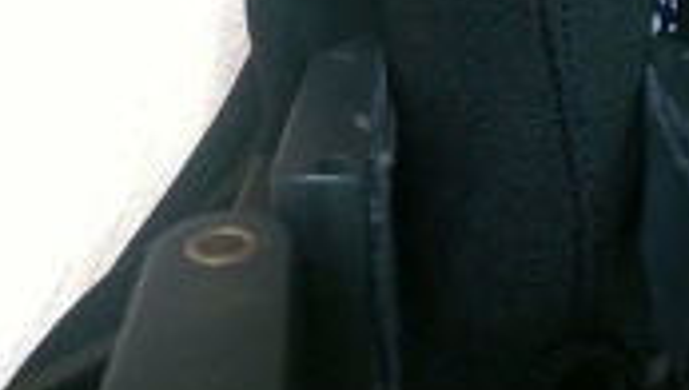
Along the viewing direction, how far away is the point at x=248, y=113 in m? No need to be exact. Format: JSON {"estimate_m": 0.11}
Camera distance of the point at x=376, y=212 in m? No need to be exact. Format: JSON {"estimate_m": 0.08}
The point at x=631, y=384 — depth in m? No need to be exact. Format: JSON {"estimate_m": 0.09}
How far away from the viewer does the point at x=368, y=129 sit in m? No need to be exact. Format: JSON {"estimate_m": 0.08}
